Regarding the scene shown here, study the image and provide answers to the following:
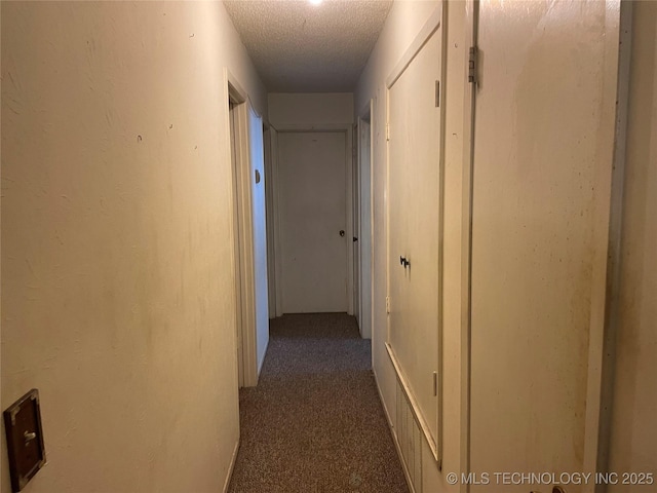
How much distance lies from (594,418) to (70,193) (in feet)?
2.97

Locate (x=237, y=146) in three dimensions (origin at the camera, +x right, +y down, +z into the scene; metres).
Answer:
(-0.60, -0.66, 2.90)

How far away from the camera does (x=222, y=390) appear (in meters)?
2.02

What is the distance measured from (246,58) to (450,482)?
9.11 feet

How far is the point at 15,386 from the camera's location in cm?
60

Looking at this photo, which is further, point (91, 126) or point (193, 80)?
point (193, 80)

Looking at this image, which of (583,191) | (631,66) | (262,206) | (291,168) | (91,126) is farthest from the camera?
(291,168)

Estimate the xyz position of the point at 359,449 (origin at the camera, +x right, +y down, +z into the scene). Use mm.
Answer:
(172, 1114, 2406)

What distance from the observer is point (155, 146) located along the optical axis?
1.17m

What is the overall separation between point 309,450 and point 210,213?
1430 millimetres

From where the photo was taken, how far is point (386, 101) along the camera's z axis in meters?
2.47

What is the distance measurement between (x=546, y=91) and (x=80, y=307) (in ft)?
3.00

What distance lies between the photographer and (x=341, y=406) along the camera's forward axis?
9.46 ft

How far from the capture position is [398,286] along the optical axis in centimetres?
227

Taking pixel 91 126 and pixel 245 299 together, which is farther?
pixel 245 299

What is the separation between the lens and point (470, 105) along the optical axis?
3.82 ft

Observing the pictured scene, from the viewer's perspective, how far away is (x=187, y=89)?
4.90 feet

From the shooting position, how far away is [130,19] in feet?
3.34

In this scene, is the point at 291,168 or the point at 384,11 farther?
the point at 291,168

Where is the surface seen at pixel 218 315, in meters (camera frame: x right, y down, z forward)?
(-0.49, 0.31, 1.95)

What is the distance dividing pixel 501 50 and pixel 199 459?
160 centimetres

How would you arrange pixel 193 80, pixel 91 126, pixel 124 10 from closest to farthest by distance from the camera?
1. pixel 91 126
2. pixel 124 10
3. pixel 193 80

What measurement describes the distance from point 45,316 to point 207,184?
1.17 metres
